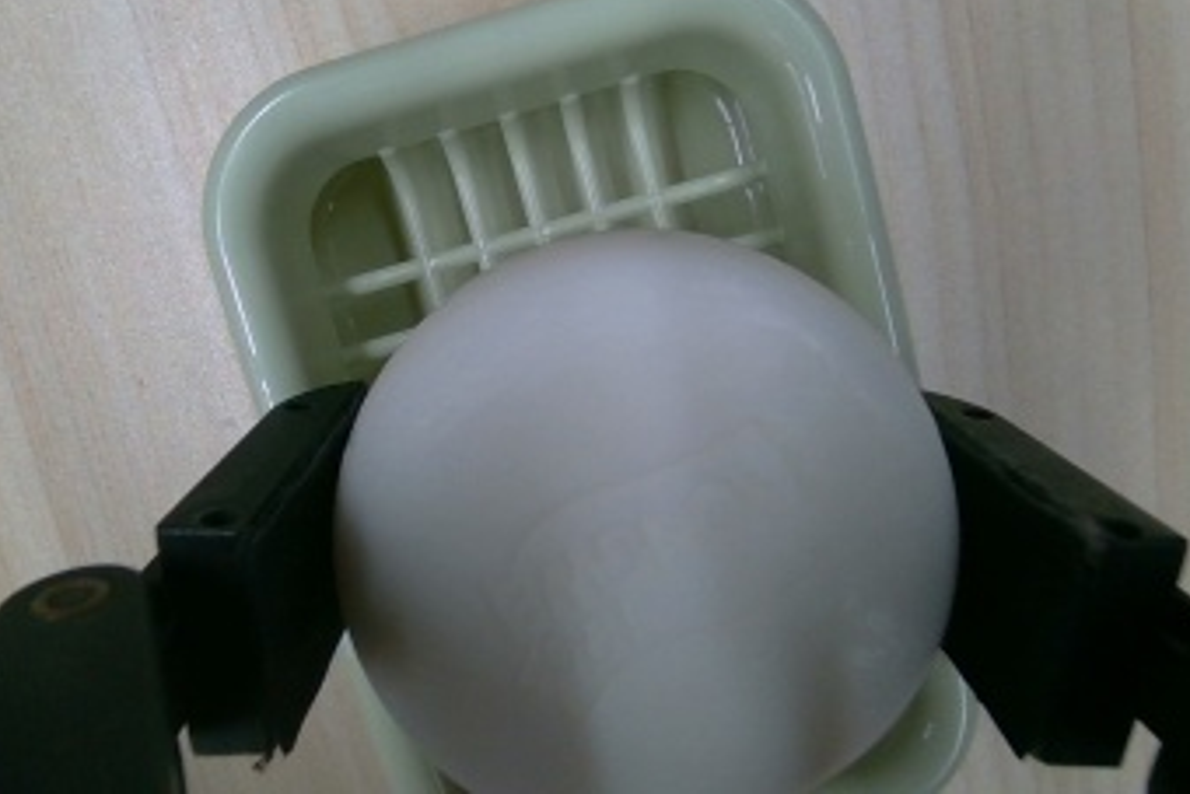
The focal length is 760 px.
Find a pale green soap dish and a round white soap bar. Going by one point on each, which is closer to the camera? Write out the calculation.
Pale green soap dish: pixel (635, 103), depth ≈ 10.9 cm
Round white soap bar: pixel (649, 508), depth ≈ 6.3 cm
Comparison: 6.3 < 10.9
Answer: round white soap bar
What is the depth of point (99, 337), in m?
0.132
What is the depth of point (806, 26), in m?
0.091
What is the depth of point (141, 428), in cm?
13.5
